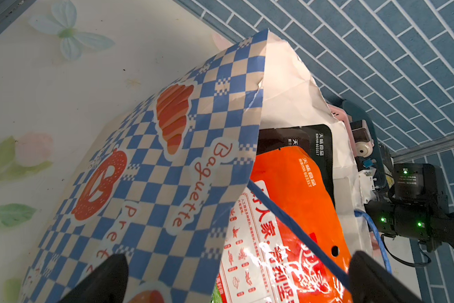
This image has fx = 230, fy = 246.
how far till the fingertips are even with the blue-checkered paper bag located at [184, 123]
10.1cm

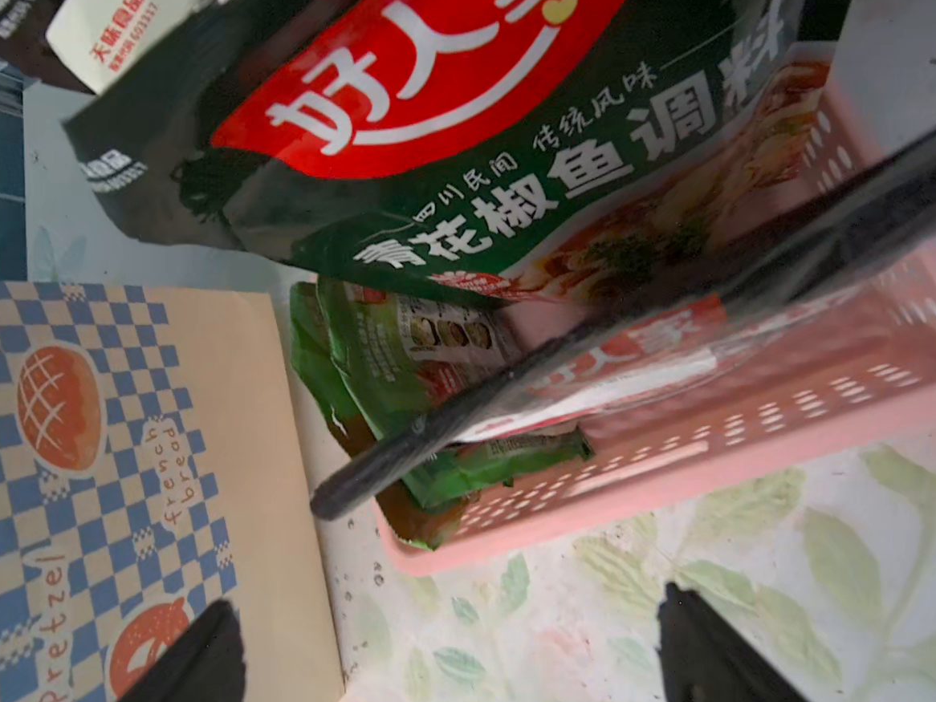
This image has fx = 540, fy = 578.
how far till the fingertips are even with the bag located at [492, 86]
8.2cm

